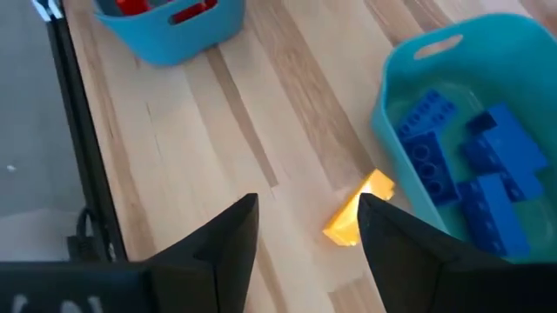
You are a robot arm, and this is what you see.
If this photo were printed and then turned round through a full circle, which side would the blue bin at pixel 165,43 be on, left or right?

Left.

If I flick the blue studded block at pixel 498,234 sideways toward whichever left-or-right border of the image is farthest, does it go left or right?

Left.

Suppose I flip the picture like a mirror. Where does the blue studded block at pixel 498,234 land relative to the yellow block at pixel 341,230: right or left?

Left.

